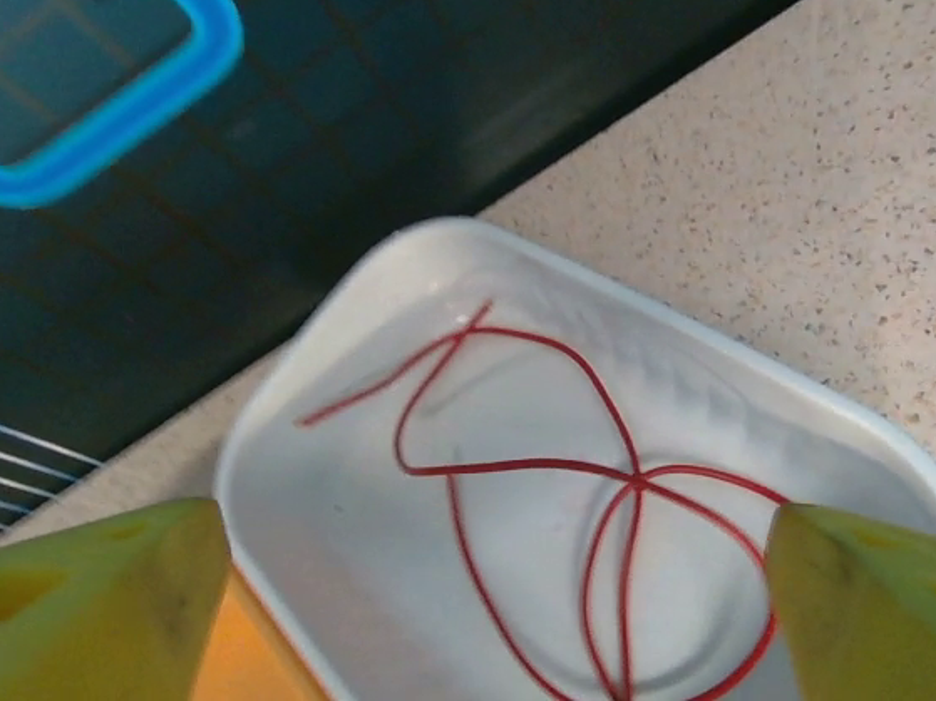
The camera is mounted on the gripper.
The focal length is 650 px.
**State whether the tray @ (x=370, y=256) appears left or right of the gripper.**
Left

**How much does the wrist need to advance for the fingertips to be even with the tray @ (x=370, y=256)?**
0.197 m

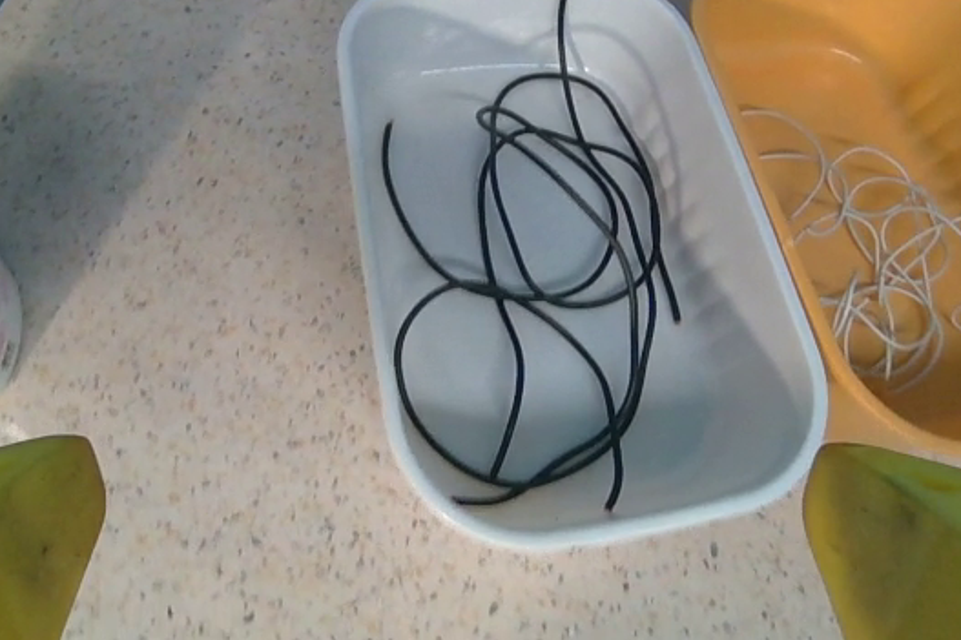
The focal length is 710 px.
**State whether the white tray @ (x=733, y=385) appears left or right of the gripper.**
Right

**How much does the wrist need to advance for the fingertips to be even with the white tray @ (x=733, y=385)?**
0.170 m

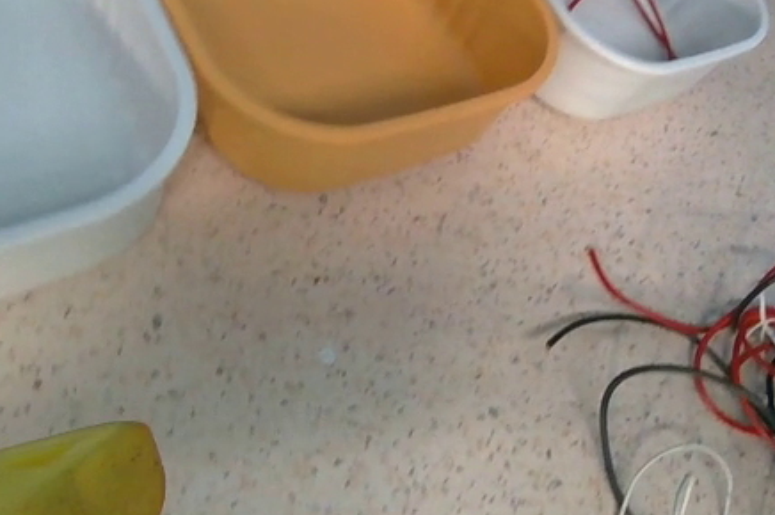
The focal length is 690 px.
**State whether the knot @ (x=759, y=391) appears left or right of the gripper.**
Right

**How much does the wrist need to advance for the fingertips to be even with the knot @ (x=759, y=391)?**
0.205 m

